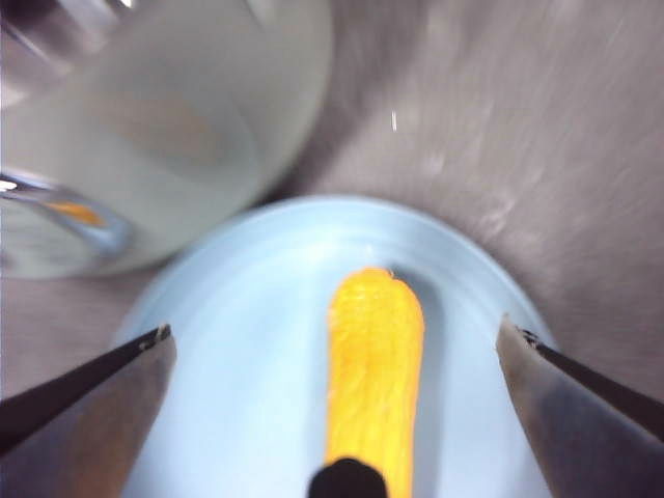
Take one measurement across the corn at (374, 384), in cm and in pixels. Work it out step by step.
True size ≈ 7.9 cm
Edges: (372, 466), (377, 267)
Size in the image = sqrt((377 - 372)^2 + (466 - 267)^2) = 199 px
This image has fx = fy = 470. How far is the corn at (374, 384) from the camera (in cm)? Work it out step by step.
Distance from the camera = focal length * true size / size in the image = 470 * 7.9 / 199 = 18.7 cm
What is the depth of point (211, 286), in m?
0.241
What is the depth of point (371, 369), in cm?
18.6
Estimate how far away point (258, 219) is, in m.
0.235
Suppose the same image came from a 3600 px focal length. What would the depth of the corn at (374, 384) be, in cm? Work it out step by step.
Distance from the camera = focal length * true size / size in the image = 3600 * 7.9 / 199 = 142.9 cm
